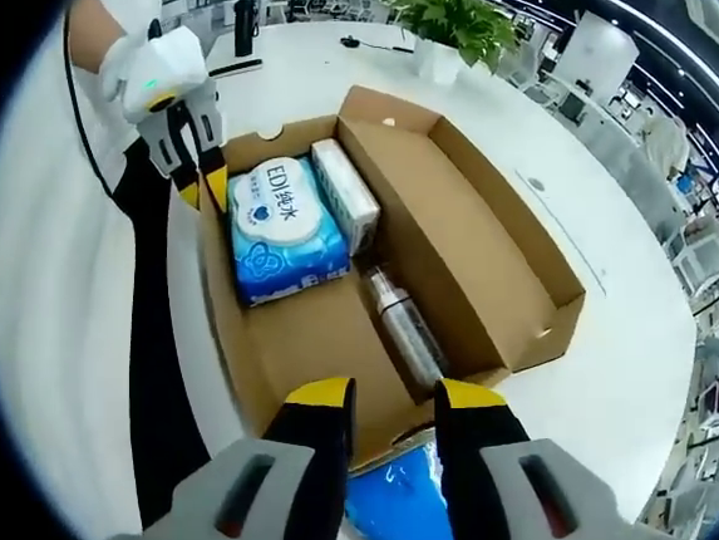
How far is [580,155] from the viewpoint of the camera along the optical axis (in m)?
0.58

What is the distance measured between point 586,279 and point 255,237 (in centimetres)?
46.5

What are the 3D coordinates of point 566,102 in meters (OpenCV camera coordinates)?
(2.596, -2.167, 2.103)

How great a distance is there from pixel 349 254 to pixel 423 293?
9.3 cm

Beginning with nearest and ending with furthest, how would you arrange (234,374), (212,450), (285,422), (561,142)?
(285,422) → (234,374) → (212,450) → (561,142)

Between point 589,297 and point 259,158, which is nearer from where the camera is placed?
point 259,158

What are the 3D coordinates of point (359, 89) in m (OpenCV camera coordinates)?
(-0.004, -0.197, 0.243)

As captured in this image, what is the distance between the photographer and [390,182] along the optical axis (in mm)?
211

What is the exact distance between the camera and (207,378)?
0.20 metres

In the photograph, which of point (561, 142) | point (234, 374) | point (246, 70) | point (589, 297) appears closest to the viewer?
point (234, 374)

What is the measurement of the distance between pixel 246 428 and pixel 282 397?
48 mm

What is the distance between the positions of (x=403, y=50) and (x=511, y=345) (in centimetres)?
106.9

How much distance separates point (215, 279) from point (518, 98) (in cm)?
109.7

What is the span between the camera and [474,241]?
8.70 inches

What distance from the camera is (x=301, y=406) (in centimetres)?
8.5

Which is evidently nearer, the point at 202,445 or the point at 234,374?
the point at 234,374

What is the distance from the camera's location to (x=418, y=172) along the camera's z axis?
24.9 centimetres

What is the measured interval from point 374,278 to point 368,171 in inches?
3.91

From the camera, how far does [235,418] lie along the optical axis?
0.19 meters

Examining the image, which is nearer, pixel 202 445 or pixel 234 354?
pixel 234 354

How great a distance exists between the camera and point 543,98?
1621 millimetres

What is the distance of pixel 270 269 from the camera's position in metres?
0.21

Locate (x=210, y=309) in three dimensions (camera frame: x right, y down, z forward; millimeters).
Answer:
(-152, 40, 237)
